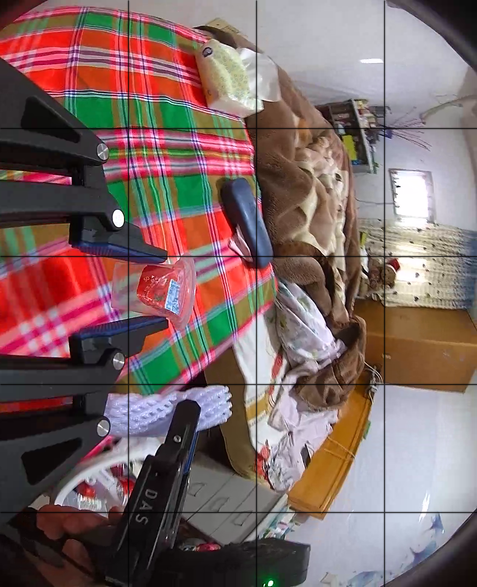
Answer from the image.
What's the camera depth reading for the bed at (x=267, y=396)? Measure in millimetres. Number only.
714
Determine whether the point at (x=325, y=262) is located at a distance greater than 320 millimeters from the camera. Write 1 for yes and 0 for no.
1
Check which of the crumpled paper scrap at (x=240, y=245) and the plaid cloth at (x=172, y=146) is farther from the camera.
crumpled paper scrap
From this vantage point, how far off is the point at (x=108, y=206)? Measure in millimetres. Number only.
70
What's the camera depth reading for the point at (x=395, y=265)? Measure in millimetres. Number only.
1862
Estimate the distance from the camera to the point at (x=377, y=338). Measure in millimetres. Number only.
1582
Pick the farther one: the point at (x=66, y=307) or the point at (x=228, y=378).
point at (x=228, y=378)
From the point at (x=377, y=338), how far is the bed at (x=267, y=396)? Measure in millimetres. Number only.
1492
